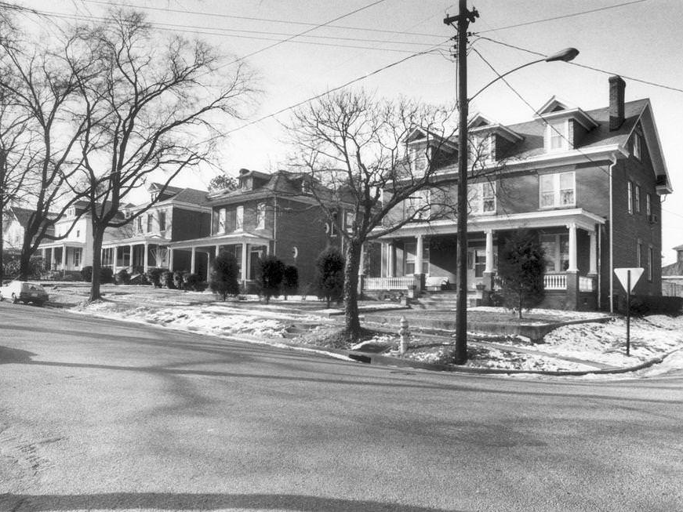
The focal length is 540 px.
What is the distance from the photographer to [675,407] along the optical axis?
744cm

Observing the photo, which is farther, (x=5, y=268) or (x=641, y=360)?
(x=5, y=268)

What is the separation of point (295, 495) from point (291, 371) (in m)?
5.64

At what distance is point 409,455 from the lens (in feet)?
15.7

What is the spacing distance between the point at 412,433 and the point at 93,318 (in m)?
18.8

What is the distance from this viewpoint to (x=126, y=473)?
13.8 ft

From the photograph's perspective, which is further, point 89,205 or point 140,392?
point 89,205

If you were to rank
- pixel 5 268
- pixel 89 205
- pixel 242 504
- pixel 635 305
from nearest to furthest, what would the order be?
pixel 242 504 < pixel 635 305 < pixel 89 205 < pixel 5 268

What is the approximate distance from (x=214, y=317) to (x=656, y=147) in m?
26.5

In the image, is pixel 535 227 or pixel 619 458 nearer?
pixel 619 458

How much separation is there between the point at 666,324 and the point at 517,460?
2187 centimetres

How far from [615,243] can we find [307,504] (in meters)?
25.1

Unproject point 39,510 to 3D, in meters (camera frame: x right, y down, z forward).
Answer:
(-2.06, 1.73, 3.65)

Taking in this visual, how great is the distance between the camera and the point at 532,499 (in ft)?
12.8

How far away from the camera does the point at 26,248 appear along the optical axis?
32.4 metres

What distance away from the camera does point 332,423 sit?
5804 millimetres

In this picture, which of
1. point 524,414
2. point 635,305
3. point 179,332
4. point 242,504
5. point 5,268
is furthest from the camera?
point 5,268

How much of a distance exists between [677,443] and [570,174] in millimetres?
22086

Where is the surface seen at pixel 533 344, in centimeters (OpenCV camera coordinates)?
(557, 257, 1574)

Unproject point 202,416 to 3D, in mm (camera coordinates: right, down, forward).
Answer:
(-1522, 1763, 5901)

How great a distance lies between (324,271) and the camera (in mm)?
23679

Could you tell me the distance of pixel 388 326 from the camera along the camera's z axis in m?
18.8

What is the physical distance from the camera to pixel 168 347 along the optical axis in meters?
11.8
